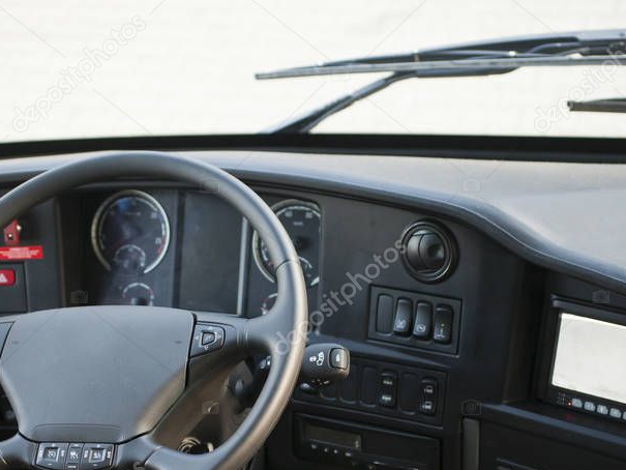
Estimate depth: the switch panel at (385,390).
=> Approx. 1.75 metres.
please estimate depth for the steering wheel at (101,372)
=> Approx. 1.49 metres.
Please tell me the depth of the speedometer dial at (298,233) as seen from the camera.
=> Approx. 1.78 metres.
